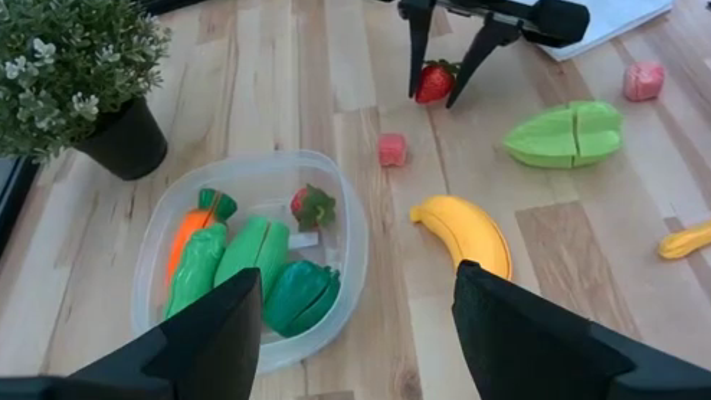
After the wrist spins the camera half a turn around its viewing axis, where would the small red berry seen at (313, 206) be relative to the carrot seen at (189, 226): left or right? Left.
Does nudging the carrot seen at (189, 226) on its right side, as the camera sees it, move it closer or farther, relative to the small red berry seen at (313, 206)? Farther.
